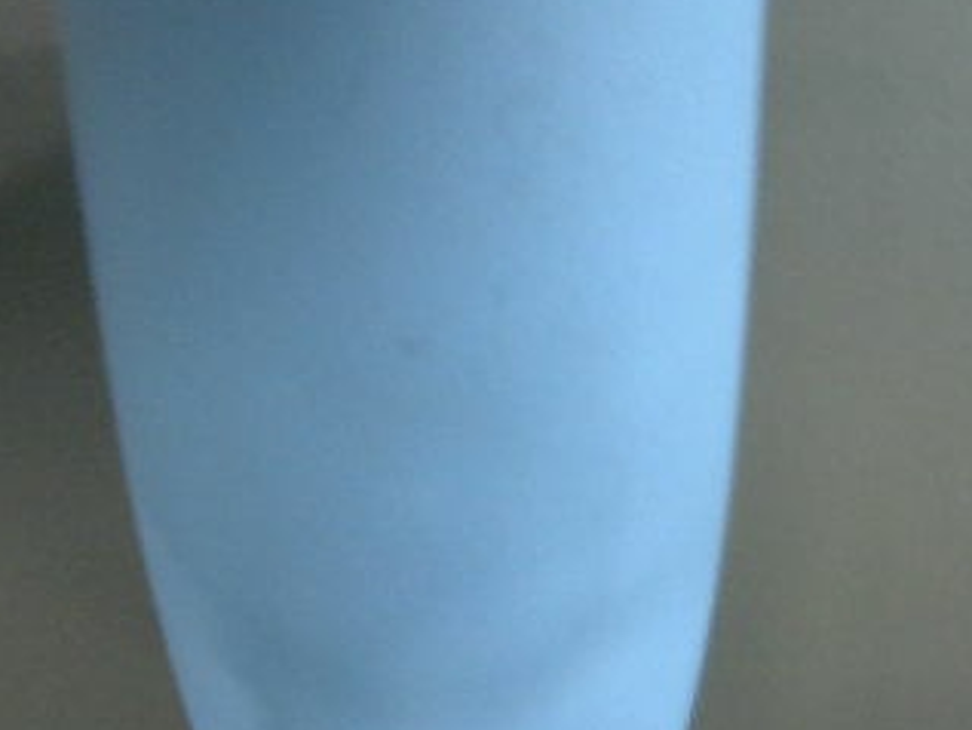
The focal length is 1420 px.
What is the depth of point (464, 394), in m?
0.142
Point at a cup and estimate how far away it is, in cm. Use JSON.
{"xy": [415, 145], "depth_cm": 13.8}
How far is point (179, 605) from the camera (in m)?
0.158
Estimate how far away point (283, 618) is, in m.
0.148
